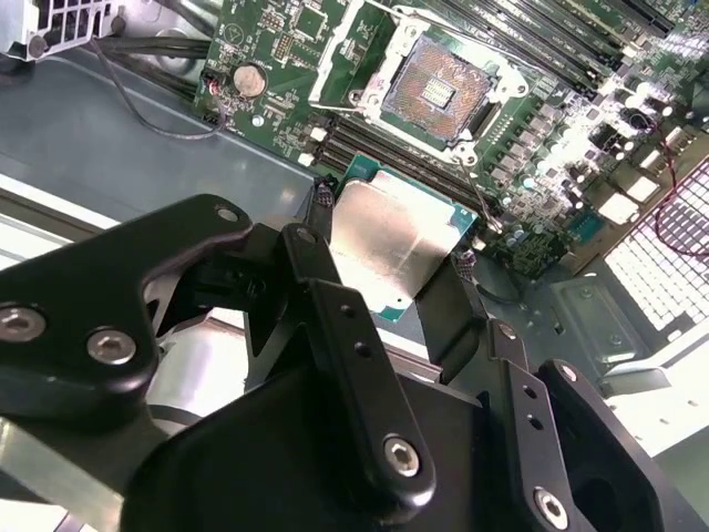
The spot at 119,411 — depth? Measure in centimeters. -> Roughly 6.1 centimeters from the viewpoint.
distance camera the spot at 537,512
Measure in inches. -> That's 2.6 inches.
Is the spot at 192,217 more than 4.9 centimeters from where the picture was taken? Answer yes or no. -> Yes
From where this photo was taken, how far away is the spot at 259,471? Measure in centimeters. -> I'd estimate 6.0 centimeters.
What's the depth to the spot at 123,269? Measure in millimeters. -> I'd estimate 77 millimeters.
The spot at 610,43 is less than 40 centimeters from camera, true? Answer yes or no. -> Yes
